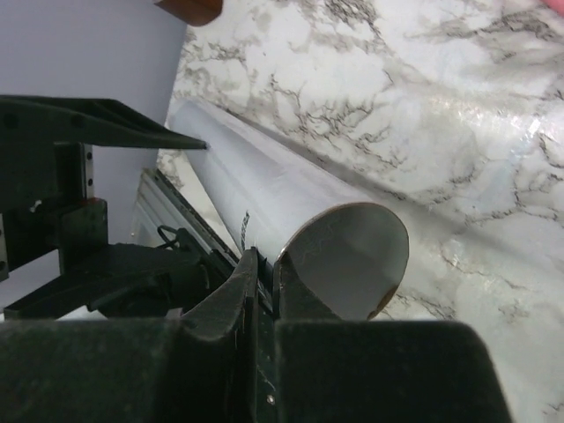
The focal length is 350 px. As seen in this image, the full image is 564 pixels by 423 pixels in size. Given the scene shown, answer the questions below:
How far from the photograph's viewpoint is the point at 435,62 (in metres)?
0.258

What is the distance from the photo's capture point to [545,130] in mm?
210

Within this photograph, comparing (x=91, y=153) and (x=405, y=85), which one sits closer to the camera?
(x=91, y=153)

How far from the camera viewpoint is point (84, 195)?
0.257 m

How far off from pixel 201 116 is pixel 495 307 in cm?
26.7

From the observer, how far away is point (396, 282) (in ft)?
0.521

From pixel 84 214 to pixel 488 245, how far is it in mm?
285

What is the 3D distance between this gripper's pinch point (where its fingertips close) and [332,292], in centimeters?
4.3

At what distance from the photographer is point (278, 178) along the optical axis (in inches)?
6.39

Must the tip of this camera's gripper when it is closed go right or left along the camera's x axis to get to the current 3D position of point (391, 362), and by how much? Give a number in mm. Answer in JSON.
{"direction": "right", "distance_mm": 16}

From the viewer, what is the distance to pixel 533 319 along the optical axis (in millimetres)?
214

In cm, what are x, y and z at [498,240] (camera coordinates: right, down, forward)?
(14.2, 1.8, 22.8)

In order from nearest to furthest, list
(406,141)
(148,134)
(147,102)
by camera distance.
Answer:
(148,134) → (406,141) → (147,102)

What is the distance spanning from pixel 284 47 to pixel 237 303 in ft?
1.173

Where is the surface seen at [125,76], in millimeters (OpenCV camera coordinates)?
(-262, -226, 566)

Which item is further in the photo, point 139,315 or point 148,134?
point 139,315

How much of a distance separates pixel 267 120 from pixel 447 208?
0.749 feet

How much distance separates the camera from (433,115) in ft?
0.853

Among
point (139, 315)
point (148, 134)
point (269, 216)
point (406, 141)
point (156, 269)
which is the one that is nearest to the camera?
point (269, 216)

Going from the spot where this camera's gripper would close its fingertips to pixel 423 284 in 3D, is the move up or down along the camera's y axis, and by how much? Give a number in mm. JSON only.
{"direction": "down", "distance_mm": 35}

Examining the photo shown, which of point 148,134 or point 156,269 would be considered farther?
point 156,269

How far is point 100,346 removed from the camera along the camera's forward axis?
3.2cm

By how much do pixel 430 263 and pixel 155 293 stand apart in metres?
0.304

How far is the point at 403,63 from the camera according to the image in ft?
0.910

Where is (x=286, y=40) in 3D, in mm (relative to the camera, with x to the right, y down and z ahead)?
(3, -190, 377)

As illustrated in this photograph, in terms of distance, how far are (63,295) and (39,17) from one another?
45.4 cm

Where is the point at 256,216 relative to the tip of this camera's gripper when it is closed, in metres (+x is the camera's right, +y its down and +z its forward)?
(-0.006, -0.018, 0.004)
